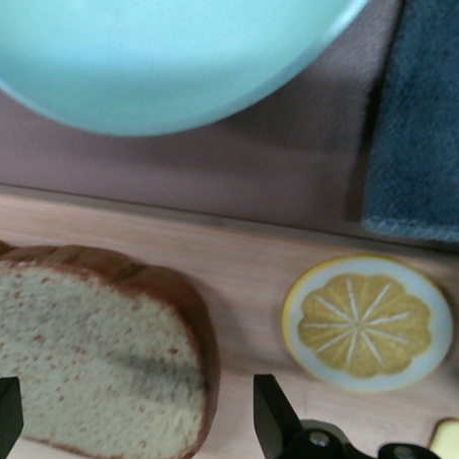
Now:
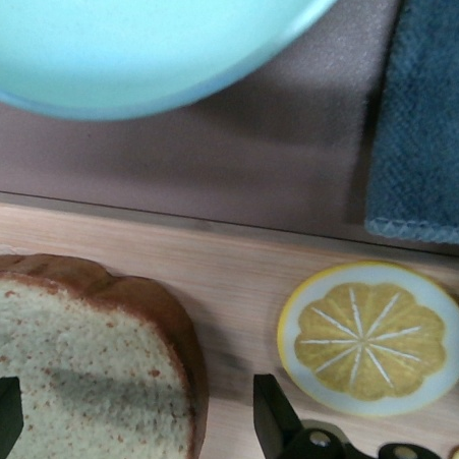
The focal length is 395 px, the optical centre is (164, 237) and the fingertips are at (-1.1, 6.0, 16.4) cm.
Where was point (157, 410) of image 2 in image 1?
[175, 384]
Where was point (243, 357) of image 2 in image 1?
[251, 339]
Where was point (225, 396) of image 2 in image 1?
[235, 372]
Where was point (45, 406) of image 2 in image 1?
[75, 380]
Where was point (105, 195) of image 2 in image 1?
[129, 193]
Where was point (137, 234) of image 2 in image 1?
[159, 228]
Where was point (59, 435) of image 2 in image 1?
[87, 405]
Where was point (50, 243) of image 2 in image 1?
[80, 236]
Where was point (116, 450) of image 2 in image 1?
[138, 419]
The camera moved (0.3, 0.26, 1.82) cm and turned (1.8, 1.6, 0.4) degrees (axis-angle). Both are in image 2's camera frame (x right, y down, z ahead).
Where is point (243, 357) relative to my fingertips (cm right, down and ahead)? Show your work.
Match in image 1: (251, 339)
Lens distortion: small
Corrected for the turn = (251, 339) rotated by (-1.8, -1.6, -0.4) degrees = (241, 351)
Shift in y = 351 - 357 = -6 px, too small to triangulate
Depth by eye: about 15.0 cm
Right of the camera = (x - centre x) * depth / focal length = (243 - 164) * 15.0 / 395 = 3.0 cm
Down from the camera = (y - centre y) * depth / focal length = (357 - 237) * 15.0 / 395 = 4.6 cm
Offset = (right, down, depth) - fingertips = (3.0, 4.6, 15.0) - (-1.1, 6.0, 16.4) = (4.1, -1.4, -1.4) cm
Between the fingers? maybe
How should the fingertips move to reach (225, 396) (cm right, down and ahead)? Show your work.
Match in image 1: (235, 372)
Lens distortion: small
Corrected for the turn = (235, 372) rotated by (-1.8, -1.6, -0.4) degrees = (225, 385)
Shift in y = 385 - 396 = -11 px
Pixels from centre = 385 - 237 = 148 px
Depth = (focal length * move down - pixels from centre * move ahead) / shift = (395 * 0.26 - 148 * 1.82) / (-11) = (102.7 - 269.36) / (-11) = -166.66 / (-11) = 15.2 cm
Right of the camera = (x - centre x) * depth / focal length = (225 - 164) * 15.2 / 395 = 2.3 cm
Down from the camera = (y - centre y) * depth / focal length = (396 - 237) * 15.2 / 395 = 6.1 cm
Offset = (right, down, depth) - fingertips = (2.3, 6.1, 15.2) - (-1.1, 6.0, 16.4) = (3.4, 0.1, -1.2) cm
Between the fingers? maybe
